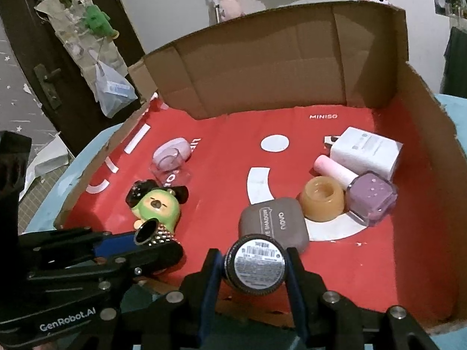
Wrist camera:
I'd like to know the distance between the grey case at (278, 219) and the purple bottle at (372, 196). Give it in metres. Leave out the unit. 0.073
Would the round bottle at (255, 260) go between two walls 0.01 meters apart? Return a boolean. false
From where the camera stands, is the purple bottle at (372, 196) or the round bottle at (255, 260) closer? round bottle
